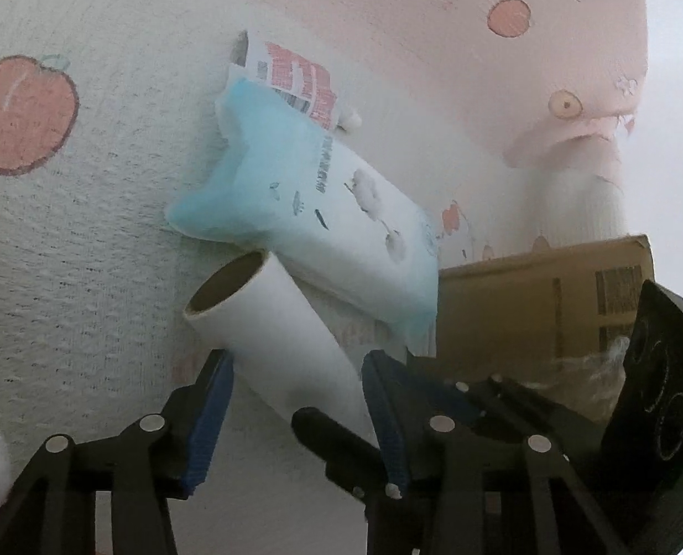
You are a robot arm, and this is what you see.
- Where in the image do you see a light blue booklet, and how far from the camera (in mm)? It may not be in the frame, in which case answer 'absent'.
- absent
- What distance is the paper roll located at (283,340) from the camera at? Reply in plain English. It may not be in the frame, in which case answer 'absent'.
- I'd say 119 mm.
- The blanket located at (51,247) and point (467,439): distance? Reply in plain English. It may not be in the frame, in which case answer 'absent'.
- Best guess: 141 mm.
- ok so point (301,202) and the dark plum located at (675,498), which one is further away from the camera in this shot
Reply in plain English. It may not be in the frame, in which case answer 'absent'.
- absent
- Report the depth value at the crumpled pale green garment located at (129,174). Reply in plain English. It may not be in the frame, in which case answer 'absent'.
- absent
